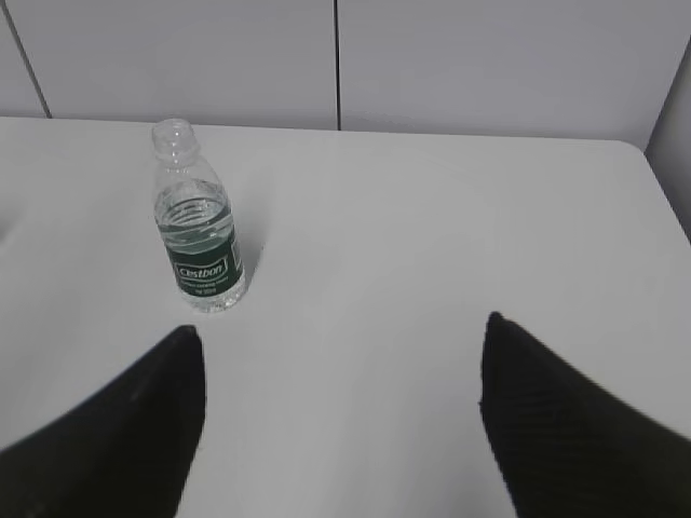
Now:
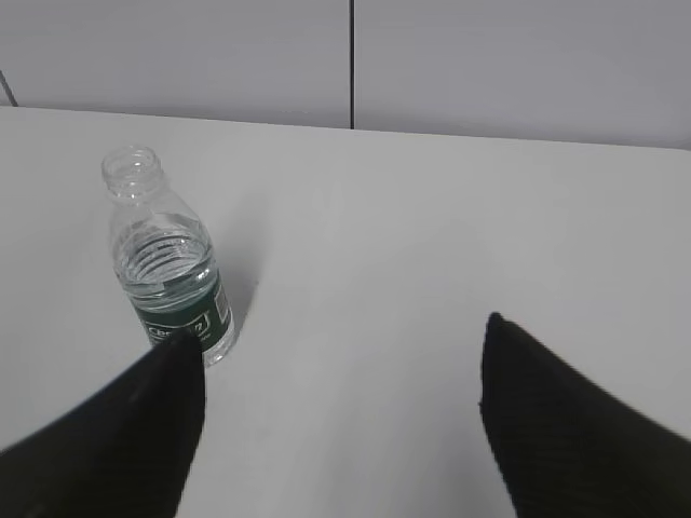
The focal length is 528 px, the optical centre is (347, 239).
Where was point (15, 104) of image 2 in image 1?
[50, 116]
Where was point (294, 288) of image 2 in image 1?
[293, 251]
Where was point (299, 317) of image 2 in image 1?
[298, 272]
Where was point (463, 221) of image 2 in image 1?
[433, 199]
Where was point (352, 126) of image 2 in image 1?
[339, 128]
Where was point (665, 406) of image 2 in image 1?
[591, 327]
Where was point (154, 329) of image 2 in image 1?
[184, 270]
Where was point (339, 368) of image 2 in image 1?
[331, 307]
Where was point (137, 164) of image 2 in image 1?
[176, 134]
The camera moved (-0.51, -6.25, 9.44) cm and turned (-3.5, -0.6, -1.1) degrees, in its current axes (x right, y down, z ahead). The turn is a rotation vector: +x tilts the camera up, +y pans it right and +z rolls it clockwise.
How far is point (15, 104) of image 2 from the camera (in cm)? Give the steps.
In image 1: (50, 116)
Lens distortion: small
With the camera's turn undone = (50, 116) rotated by (3.5, 0.6, 1.1) degrees = (55, 77)
Disparity in x = 55 − 15 = 40 px
Pixels from centre = 55 − 347 = -292 px
Depth = (focal length × move right − pixels from centre × move ahead) ÷ disparity = (528 × (-0.51) − (-292) × 9.44) ÷ 40 = (-269.28 − (-2756.48)) ÷ 40 = 2487.2 ÷ 40 = 62.2 cm
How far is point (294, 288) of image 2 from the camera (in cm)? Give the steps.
In image 1: (293, 251)
Lens distortion: small
With the camera's turn undone = (293, 251) rotated by (3.5, 0.6, 1.1) degrees = (299, 218)
Disparity in y = 218 − 288 = -70 px
Pixels from centre = 218 − 239 = -21 px
Depth = (focal length × move down − pixels from centre × move ahead) ÷ disparity = (528 × (-6.25) − (-21) × 9.44) ÷ (-70) = (-3300 − (-198.24)) ÷ (-70) = -3101.76 ÷ (-70) = 44.3 cm
